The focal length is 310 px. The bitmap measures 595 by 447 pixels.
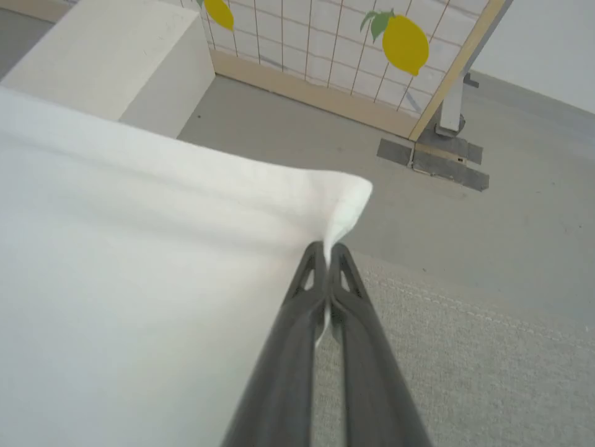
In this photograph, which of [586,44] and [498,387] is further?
[586,44]

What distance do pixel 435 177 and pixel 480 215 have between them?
0.119 meters

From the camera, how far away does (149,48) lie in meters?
0.535

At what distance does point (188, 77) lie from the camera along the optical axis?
61.4 centimetres

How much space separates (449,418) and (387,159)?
55.8cm

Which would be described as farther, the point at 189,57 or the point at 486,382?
the point at 189,57

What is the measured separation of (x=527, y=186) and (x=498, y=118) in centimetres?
18.7

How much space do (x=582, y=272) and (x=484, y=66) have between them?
483 mm

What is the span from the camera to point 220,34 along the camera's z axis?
0.605m

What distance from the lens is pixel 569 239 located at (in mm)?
597

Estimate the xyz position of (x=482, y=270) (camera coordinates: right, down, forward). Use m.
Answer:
(0.357, 0.091, 0.566)

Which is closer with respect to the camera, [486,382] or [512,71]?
[486,382]

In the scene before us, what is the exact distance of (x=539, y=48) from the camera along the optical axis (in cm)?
56.8

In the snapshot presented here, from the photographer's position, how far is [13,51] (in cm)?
71.5

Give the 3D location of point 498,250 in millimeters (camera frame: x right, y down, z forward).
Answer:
(400, 54, 582)

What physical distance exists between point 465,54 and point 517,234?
37.2cm

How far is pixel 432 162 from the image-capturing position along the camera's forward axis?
64.8 centimetres

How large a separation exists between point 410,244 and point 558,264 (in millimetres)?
310

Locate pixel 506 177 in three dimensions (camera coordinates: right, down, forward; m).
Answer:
(0.462, -0.101, 0.645)

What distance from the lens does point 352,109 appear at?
648 millimetres

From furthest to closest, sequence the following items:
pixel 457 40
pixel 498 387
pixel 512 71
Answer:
pixel 512 71 > pixel 457 40 > pixel 498 387

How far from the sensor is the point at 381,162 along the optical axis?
644mm

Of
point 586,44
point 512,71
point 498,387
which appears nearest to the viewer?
point 498,387
